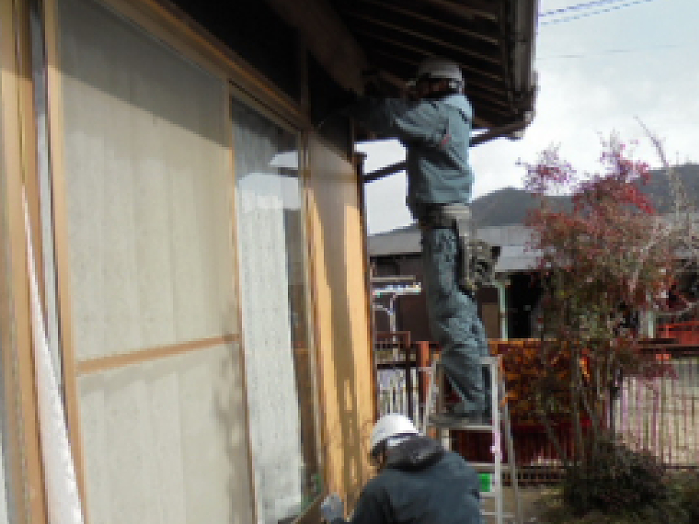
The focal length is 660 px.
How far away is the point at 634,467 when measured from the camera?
16.7 ft

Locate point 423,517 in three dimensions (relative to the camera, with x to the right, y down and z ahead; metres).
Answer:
(0.33, 1.14, 2.89)

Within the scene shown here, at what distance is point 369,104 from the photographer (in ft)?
12.4

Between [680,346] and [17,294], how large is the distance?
5.57 metres

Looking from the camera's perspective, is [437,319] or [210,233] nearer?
[210,233]

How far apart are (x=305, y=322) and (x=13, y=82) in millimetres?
2335

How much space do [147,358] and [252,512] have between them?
0.98 m

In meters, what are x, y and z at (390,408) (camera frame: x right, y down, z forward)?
(0.42, 1.51, 6.71)

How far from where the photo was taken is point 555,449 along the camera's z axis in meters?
5.83

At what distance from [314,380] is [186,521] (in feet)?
5.13

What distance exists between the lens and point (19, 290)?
61.3 inches

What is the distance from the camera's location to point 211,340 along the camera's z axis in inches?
99.3

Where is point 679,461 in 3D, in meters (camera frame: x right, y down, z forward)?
(3.13, 1.90, 6.19)

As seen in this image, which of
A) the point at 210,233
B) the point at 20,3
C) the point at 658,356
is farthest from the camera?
the point at 658,356

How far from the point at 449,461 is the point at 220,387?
1.17 metres

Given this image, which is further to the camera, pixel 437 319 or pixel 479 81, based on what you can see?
pixel 479 81

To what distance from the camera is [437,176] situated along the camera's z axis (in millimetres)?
3964

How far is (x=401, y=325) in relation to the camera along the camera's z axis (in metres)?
17.5

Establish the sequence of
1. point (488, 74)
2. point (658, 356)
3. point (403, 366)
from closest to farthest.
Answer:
1. point (488, 74)
2. point (658, 356)
3. point (403, 366)

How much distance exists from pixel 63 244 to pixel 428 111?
8.31ft

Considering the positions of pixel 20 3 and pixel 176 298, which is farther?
pixel 176 298

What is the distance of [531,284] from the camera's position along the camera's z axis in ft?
20.1

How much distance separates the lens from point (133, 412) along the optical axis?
198cm
